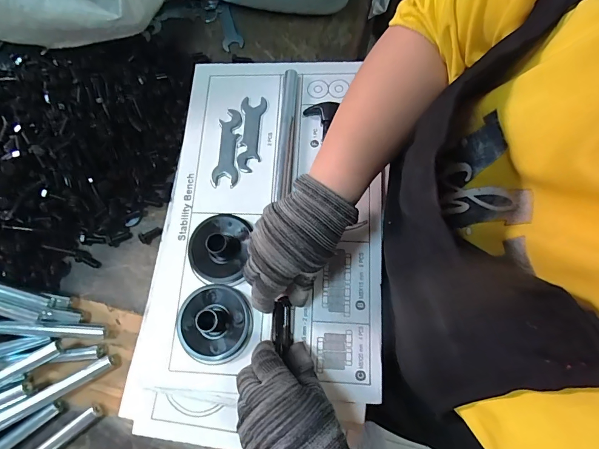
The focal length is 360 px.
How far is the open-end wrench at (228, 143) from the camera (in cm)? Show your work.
Edges: (235, 110), (230, 186)
True span parallel to the image plane ≈ 8.8 cm
Span in the image = √((235 − 230)² + (186 − 110)²) = 76 px
Depth = focal length × true span ÷ span in the image = 360 × 8.8 ÷ 76 = 41.7 cm
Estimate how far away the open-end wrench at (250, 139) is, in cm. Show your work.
Edges: (248, 97), (242, 171)
True span parallel to the image plane ≈ 8.4 cm
Span in the image = √((248 − 242)² + (171 − 97)²) = 74 px
Depth = focal length × true span ÷ span in the image = 360 × 8.4 ÷ 74 = 40.9 cm
